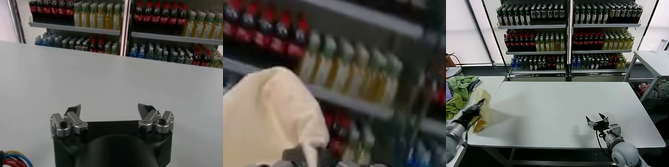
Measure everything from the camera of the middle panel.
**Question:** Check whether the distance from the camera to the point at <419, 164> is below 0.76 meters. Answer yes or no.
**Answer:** no

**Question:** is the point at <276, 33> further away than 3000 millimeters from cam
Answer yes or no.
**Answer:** no

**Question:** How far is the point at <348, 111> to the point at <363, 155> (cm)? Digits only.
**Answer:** 21.1

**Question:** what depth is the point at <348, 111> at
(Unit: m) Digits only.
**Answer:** 1.642

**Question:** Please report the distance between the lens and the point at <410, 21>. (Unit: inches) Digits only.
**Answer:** 58.7

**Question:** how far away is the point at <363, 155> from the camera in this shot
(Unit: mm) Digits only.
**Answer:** 1563

